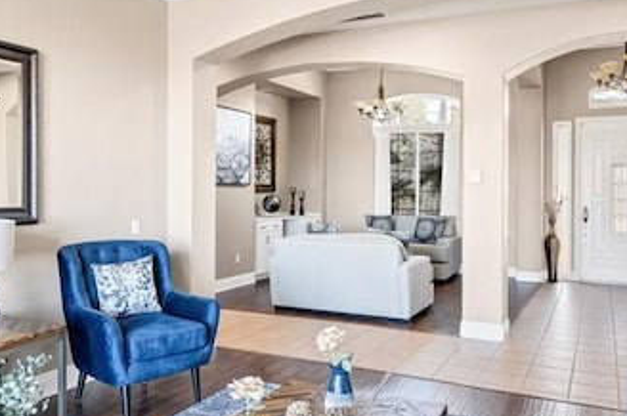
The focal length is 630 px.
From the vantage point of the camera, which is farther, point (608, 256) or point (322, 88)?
point (322, 88)

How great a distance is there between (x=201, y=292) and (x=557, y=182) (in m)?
6.41

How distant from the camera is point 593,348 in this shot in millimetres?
5338

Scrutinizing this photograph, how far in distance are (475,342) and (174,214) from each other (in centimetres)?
278

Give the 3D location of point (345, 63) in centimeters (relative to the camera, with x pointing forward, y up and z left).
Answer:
(649, 145, -31)

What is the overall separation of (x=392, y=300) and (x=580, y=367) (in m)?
1.98

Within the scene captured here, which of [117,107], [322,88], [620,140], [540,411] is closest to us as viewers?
[540,411]

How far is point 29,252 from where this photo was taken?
385 cm

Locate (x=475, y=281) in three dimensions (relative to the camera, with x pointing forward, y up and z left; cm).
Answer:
(565, -66, -143)

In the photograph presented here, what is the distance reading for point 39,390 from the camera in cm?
329

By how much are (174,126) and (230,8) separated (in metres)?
1.00

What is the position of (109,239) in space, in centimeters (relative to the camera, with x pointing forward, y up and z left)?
(442, -23, 144)

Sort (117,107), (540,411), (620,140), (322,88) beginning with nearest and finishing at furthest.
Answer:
(540,411), (117,107), (620,140), (322,88)

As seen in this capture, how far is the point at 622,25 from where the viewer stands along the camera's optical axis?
5.20 meters

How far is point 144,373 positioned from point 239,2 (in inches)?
110

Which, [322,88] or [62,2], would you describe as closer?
[62,2]

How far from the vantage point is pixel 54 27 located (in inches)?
158

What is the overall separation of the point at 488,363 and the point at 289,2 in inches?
120

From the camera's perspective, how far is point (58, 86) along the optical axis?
4.04 metres

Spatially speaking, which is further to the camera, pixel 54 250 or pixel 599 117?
pixel 599 117

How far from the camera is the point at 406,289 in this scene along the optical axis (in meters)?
6.22

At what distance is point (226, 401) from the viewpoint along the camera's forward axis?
375 cm

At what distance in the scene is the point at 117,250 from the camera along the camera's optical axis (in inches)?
160
